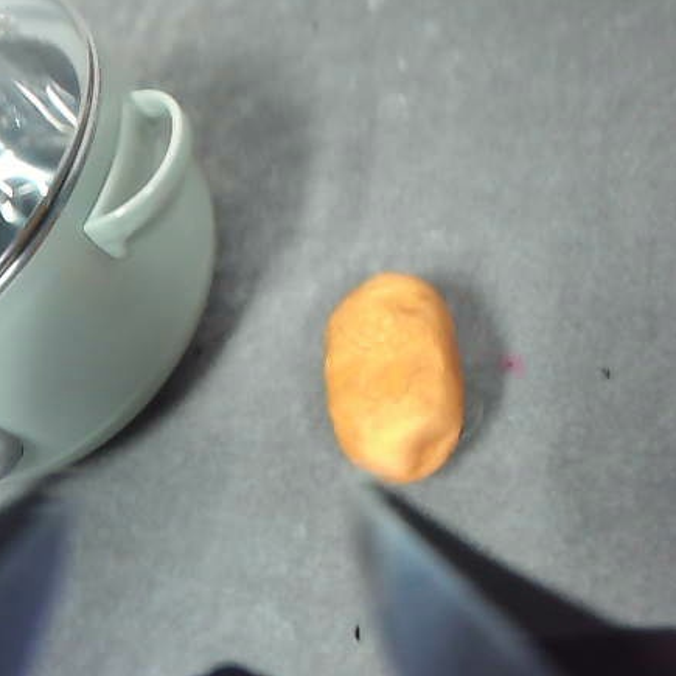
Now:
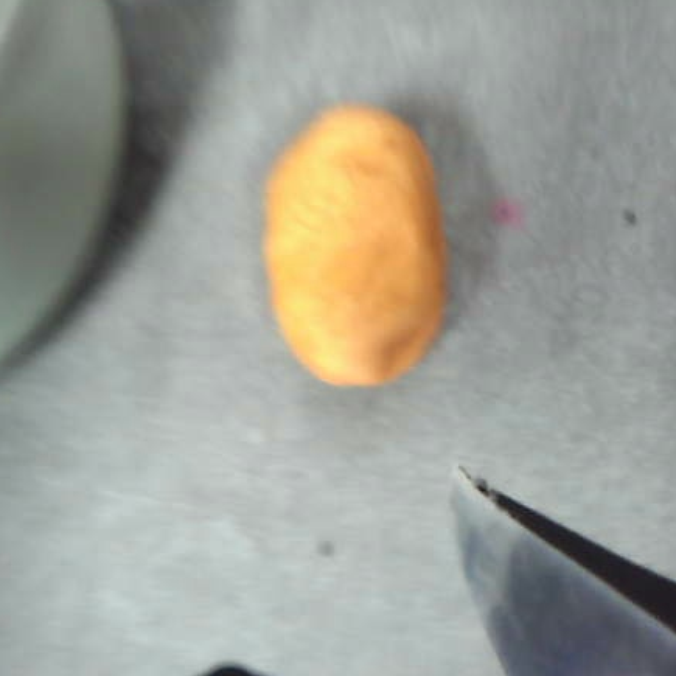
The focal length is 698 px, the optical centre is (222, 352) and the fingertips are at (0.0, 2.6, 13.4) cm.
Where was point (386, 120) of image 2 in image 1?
[420, 282]
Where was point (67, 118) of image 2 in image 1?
[177, 264]
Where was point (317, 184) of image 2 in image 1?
[368, 317]
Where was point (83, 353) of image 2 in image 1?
[153, 456]
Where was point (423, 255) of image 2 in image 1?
[448, 375]
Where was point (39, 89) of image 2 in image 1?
[162, 238]
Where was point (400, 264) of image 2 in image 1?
[430, 379]
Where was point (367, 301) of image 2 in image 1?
[404, 403]
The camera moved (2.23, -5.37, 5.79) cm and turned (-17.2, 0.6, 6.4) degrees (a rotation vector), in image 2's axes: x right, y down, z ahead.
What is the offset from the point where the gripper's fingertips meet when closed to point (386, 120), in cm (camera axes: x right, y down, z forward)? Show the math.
Same point in image 1: (420, 282)
Lens distortion: small
Corrected for the turn = (420, 282) rotated by (17.2, -0.6, -6.4) degrees = (406, 34)
Parallax in y = 34 − 120 = -86 px
Pixels from centre = 34 − 352 = -318 px
Depth = (focal length × move down − pixels from centre × move ahead) / parallax = (698 × (-5.37) − (-318) × 5.79) / (-86) = (-3748.26 − (-1841.22)) / (-86) = -1907.04 / (-86) = 22.2 cm
Right of the camera = (x − centre x) × depth / focal length = (386 − 222) × 22.2 / 698 = 5.2 cm
Down from the camera = (y − centre y) × depth / focal length = (120 − 352) × 22.2 / 698 = -7.4 cm
Offset = (right, down, depth) − fingertips = (5.2, -7.4, 22.2) − (0.0, 2.6, 13.4) = (5.2, -10.0, 8.8) cm
Between the fingers? no
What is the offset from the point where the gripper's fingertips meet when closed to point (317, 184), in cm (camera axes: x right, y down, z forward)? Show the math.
Same point in image 1: (368, 317)
Lens distortion: small
Corrected for the turn = (368, 317) rotated by (17.2, -0.6, -6.4) degrees = (352, 80)
Parallax in y = 80 − 184 = -104 px
Pixels from centre = 80 − 352 = -272 px
Depth = (focal length × move down − pixels from centre × move ahead) / parallax = (698 × (-5.37) − (-272) × 5.79) / (-104) = (-3748.26 − (-1574.88)) / (-104) = -2173.38 / (-104) = 20.9 cm
Right of the camera = (x − centre x) × depth / focal length = (317 − 222) × 20.9 / 698 = 2.8 cm
Down from the camera = (y − centre y) × depth / focal length = (184 − 352) × 20.9 / 698 = -5.0 cm
Offset = (right, down, depth) − fingertips = (2.8, -5.0, 20.9) − (0.0, 2.6, 13.4) = (2.8, -7.6, 7.5) cm
Between the fingers? no
